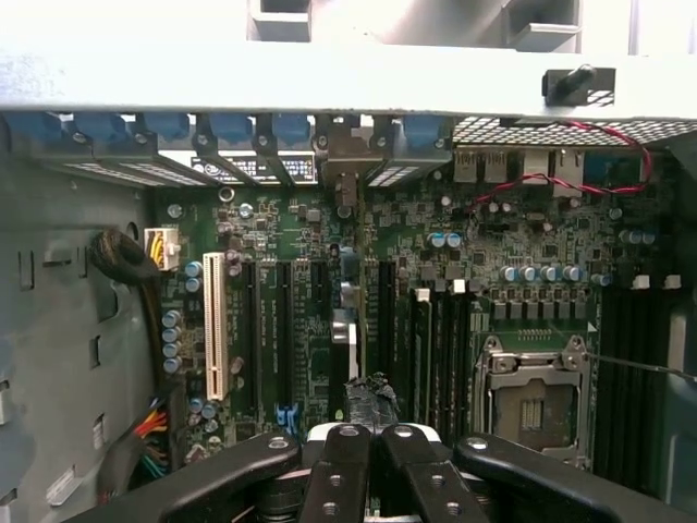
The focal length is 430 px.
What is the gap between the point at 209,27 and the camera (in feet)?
0.856

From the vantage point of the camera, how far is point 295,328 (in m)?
0.263

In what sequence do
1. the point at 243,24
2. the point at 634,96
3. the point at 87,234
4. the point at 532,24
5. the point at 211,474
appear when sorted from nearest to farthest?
the point at 211,474 < the point at 634,96 < the point at 87,234 < the point at 532,24 < the point at 243,24

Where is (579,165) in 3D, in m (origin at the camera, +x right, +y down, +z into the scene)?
(0.127, -0.056, 0.233)

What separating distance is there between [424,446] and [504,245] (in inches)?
7.47

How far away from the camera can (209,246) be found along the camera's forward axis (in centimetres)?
25.6

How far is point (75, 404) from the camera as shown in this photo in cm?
18.2

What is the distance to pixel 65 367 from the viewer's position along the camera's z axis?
0.579 ft

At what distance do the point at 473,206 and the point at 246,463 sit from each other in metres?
0.202

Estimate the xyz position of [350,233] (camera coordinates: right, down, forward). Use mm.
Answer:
(2, -20, 260)

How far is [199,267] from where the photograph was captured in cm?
25.2

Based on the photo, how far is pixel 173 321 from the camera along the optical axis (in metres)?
0.251

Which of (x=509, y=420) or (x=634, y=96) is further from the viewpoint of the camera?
(x=509, y=420)

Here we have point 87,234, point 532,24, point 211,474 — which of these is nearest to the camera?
point 211,474

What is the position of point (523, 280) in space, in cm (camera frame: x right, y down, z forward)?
(11.0, 0.9, 26.7)

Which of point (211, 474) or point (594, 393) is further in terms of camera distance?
point (594, 393)

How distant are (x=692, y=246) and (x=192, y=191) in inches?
11.92

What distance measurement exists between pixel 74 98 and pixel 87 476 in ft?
0.550

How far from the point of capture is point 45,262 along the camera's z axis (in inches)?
6.42

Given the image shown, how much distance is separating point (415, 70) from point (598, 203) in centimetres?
21.3

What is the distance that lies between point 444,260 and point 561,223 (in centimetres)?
7.7

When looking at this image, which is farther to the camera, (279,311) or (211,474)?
(279,311)

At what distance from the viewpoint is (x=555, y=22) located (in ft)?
0.782
